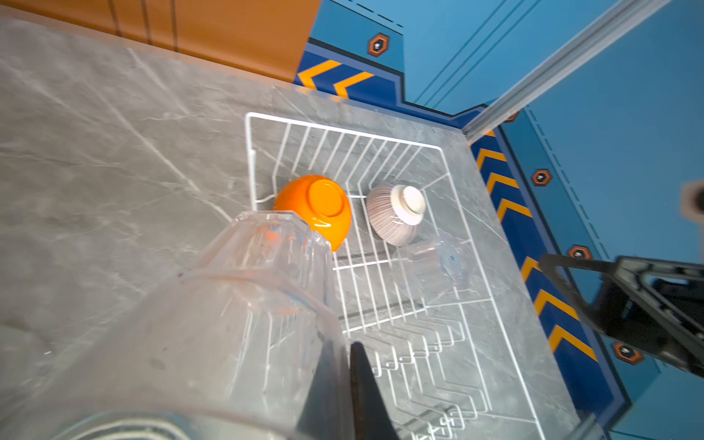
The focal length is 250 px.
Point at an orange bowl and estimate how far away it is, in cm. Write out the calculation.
Location: (311, 196)
Edges: (288, 184), (349, 227)
Size in the image = √((349 - 288)² + (227 - 184)²) = 75 px
Physical size ≈ 10.0 cm
Distance from the camera = focal length · physical size / size in the image = 250 · 10.0 / 75 = 33.3 cm
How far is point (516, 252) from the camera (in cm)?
70.4
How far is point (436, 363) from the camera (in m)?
0.412
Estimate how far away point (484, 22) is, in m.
0.490
